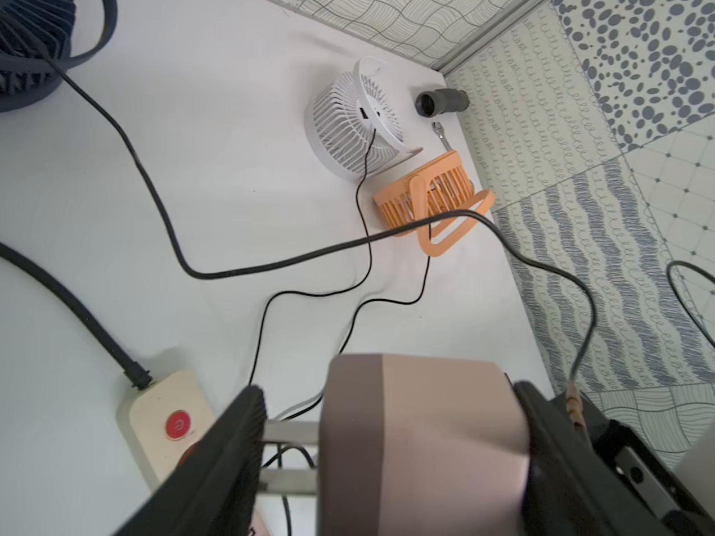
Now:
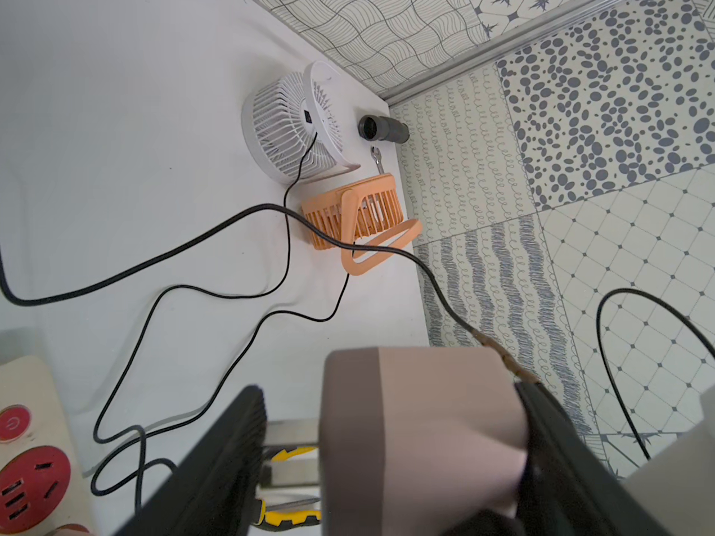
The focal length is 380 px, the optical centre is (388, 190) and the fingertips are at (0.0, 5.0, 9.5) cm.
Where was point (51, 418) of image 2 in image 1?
[205, 418]
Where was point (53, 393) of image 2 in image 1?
[202, 398]
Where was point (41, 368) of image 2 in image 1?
[191, 379]
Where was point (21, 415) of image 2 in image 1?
[183, 418]
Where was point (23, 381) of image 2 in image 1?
[179, 391]
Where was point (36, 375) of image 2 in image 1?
[188, 385]
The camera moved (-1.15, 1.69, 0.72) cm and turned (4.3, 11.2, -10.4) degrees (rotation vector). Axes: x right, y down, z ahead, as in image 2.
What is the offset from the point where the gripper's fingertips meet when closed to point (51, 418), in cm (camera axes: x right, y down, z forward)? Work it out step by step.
Match in image 1: (205, 418)
Lens distortion: small, but non-square pixels can throw off triangulation
Estimated depth: about 22.9 cm
Right of the camera: about -20.4 cm
Down from the camera: about 13.0 cm
From the fingertips = (right, down, depth) - fingertips = (-20.4, 13.0, 22.9) - (0.0, 5.0, 9.5) = (-20.4, 8.0, 13.4) cm
Would the fingertips close on that exact spot? no
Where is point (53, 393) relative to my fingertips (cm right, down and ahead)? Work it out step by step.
Match in image 1: (202, 398)
Lens distortion: small, but non-square pixels can throw off triangulation
Estimated depth: about 23.3 cm
Right of the camera: about -20.6 cm
Down from the camera: about 11.7 cm
From the fingertips = (right, down, depth) - fingertips = (-20.6, 11.7, 23.3) - (0.0, 5.0, 9.5) = (-20.6, 6.7, 13.8) cm
Would the fingertips close on that exact spot? no
